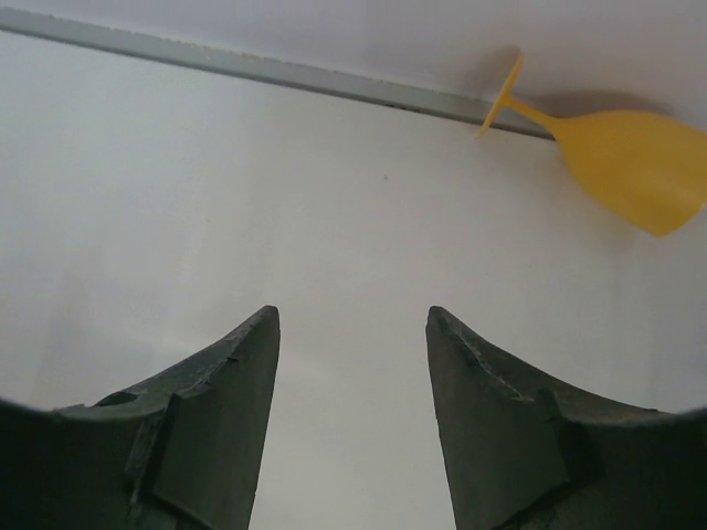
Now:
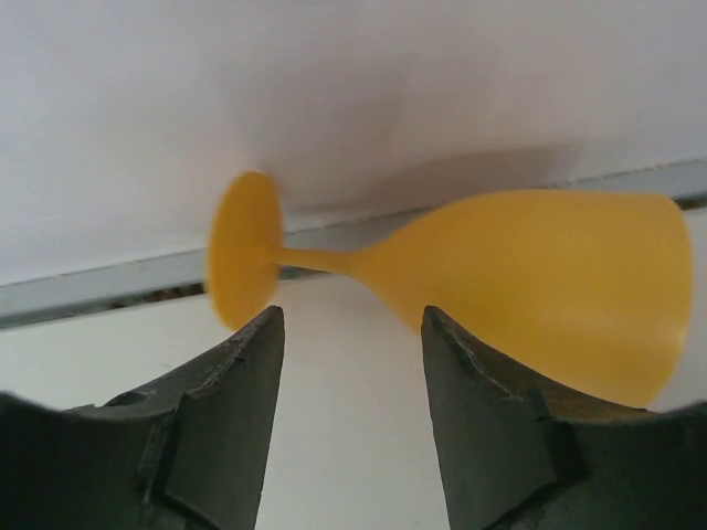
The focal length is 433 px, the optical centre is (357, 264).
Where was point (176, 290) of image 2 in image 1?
[418, 107]
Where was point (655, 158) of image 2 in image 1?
out of view
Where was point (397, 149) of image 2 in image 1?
[597, 73]
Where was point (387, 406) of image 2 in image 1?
[529, 210]
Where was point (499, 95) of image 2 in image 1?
[672, 64]
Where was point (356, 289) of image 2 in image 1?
[528, 146]
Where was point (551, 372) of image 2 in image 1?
[640, 202]
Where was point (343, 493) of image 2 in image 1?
[495, 241]
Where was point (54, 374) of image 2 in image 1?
[338, 126]
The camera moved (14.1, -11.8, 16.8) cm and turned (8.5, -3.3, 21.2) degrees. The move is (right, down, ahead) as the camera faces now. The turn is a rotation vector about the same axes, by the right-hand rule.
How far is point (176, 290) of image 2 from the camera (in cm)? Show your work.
Match in image 1: (418, 107)
Lens distortion: small
Without the rotation = (418, 107) rotated by (-8.5, 3.3, -21.2) degrees = (392, 159)
Disparity in x = 392 - 176 = 216 px
Pixels from centre = 392 - 357 = 35 px
Depth = (focal length * move right - pixels from centre * move ahead) / disparity = (433 * 14.1 - 35 * 16.8) / 216 = (6105.3 - 588) / 216 = 5517.3 / 216 = 25.5 cm
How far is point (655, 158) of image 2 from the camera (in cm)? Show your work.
Match in image 1: out of view, so can't triangulate
Estimated depth: about 24.0 cm
